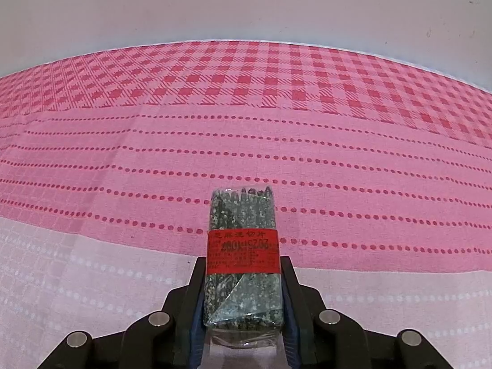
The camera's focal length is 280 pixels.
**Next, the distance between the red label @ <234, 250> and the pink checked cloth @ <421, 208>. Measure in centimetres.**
about 12.8 centimetres

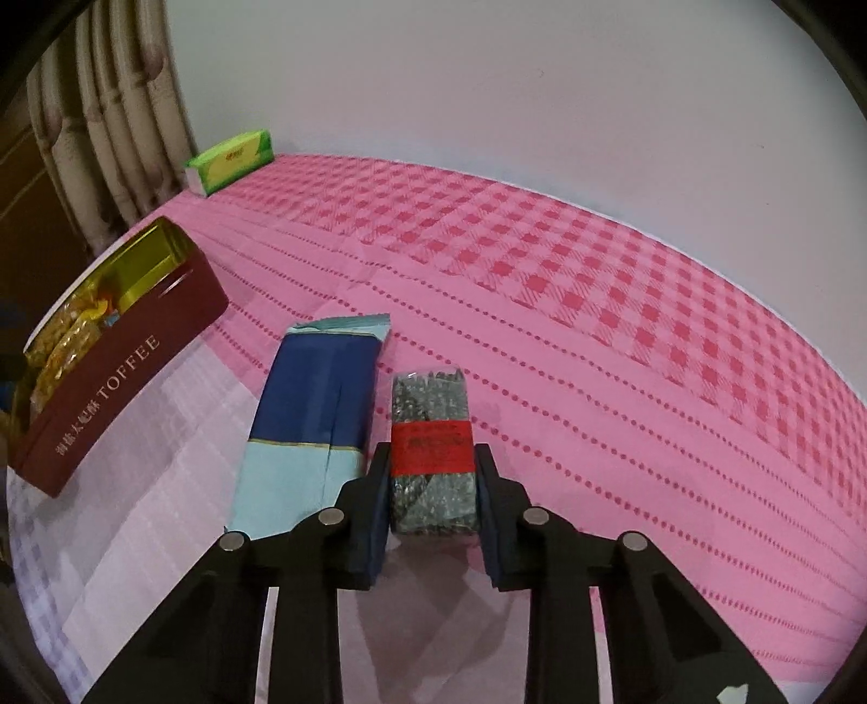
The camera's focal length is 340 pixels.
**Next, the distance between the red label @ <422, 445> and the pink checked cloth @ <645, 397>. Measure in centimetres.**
about 12.4 centimetres

